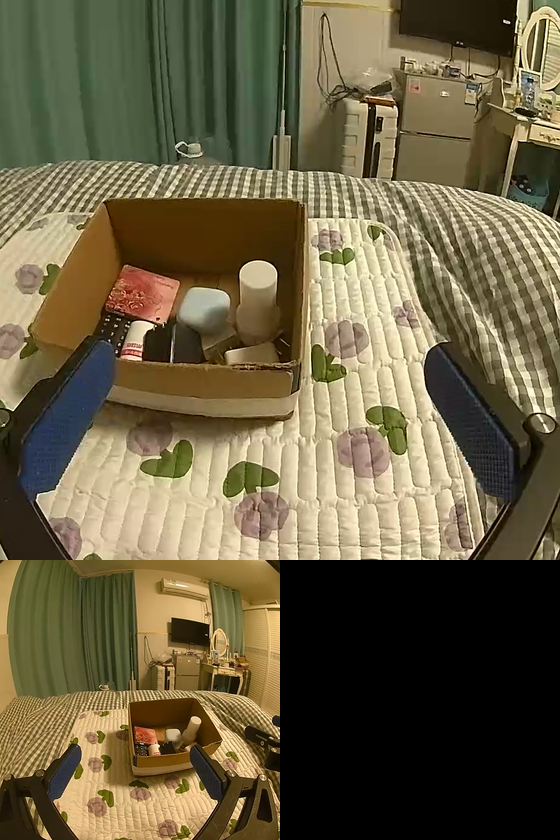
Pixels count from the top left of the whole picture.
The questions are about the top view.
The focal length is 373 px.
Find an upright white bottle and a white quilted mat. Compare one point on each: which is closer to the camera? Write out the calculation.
Upright white bottle: pixel (257, 299), depth ≈ 31.4 cm
White quilted mat: pixel (271, 479), depth ≈ 25.3 cm
Depths: 25.3 < 31.4
Closer to the camera: white quilted mat
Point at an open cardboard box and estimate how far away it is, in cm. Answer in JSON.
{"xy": [206, 381], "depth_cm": 24.7}
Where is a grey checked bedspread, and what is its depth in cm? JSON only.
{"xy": [513, 238], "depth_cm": 36.4}
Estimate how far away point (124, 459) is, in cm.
25.4
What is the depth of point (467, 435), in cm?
7.3
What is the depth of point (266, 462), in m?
0.267
